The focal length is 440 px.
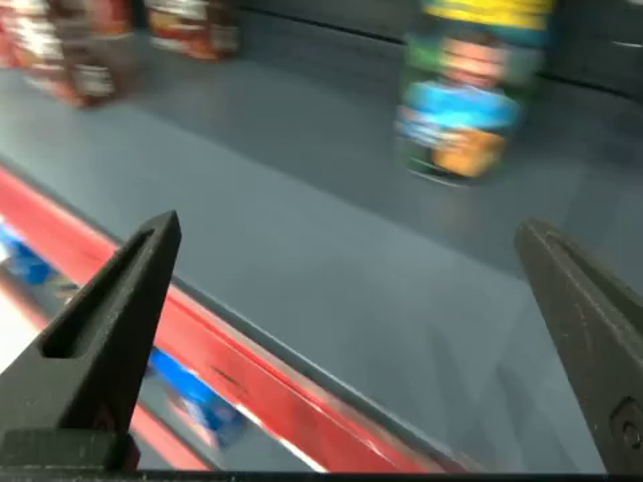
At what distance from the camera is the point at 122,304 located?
8.8 centimetres

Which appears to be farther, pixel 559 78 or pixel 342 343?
pixel 559 78

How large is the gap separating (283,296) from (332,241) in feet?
0.187

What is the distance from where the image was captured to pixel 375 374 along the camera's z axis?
0.236m

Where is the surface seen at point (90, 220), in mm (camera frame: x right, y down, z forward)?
(-167, -15, 319)

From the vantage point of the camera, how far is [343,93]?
0.458 meters

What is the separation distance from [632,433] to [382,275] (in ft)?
0.680

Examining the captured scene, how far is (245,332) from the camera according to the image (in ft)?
0.860

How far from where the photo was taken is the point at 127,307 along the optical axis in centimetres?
8.9

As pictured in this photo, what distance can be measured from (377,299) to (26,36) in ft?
1.303

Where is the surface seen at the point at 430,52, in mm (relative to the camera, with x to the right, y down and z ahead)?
(73, -126, 293)

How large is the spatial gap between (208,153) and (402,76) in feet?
0.658

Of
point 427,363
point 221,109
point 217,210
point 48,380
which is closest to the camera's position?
point 48,380

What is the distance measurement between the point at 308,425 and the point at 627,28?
1.125 ft

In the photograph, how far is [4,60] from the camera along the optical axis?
486 mm

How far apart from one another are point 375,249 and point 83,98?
31.6 cm

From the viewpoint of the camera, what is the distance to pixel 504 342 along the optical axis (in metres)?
0.249

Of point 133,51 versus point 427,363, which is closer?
point 427,363

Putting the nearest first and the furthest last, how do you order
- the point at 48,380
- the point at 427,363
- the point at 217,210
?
the point at 48,380, the point at 427,363, the point at 217,210

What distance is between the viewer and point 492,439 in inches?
8.30

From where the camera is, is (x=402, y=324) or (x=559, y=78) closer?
(x=402, y=324)

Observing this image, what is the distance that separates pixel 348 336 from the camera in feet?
0.826

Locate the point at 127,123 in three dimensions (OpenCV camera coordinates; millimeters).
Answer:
(-181, -110, 411)
